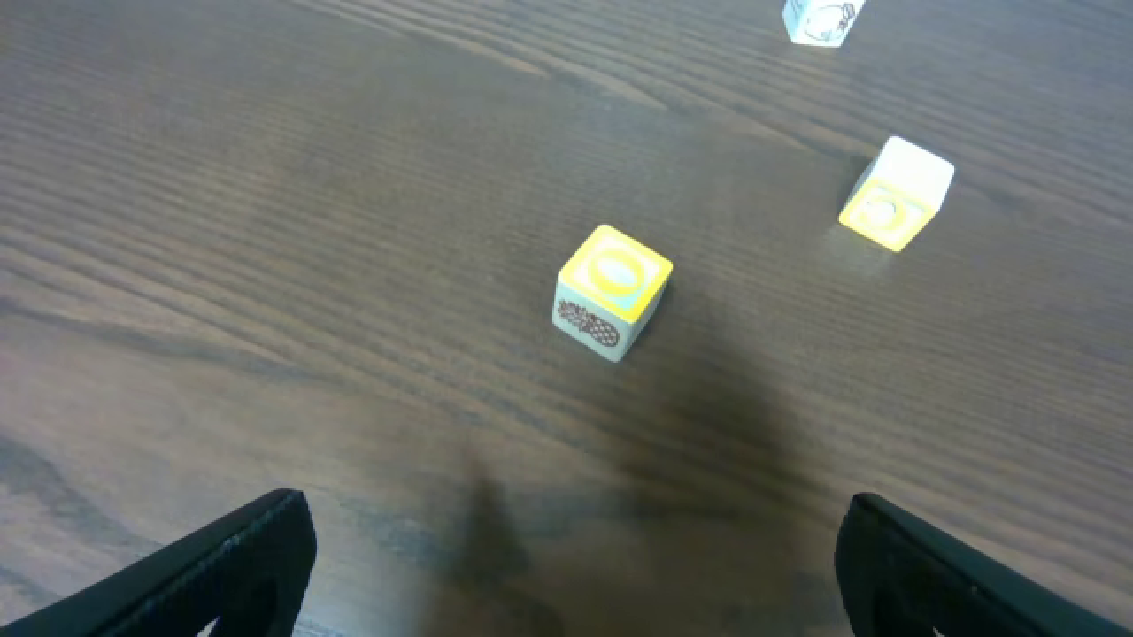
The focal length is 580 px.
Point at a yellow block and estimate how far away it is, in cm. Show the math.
Location: (615, 271)
Edges: (579, 248), (654, 295)
Size in pixels = √((654 − 579)² + (295 − 248)²) = 89 px
Physical size ≈ 3.0 cm
Depth = focal length × physical size / size in pixels = 580 × 3.0 / 89 = 19.6 cm
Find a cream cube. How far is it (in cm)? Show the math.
Location: (820, 27)
Edges: (785, 23), (852, 23)
Size in pixels = 852 − 785 = 67 px
Physical size ≈ 3.5 cm
Depth = focal length × physical size / size in pixels = 580 × 3.5 / 67 = 30.3 cm
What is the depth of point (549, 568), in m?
0.172
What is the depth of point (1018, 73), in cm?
33.3
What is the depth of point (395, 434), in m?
0.188
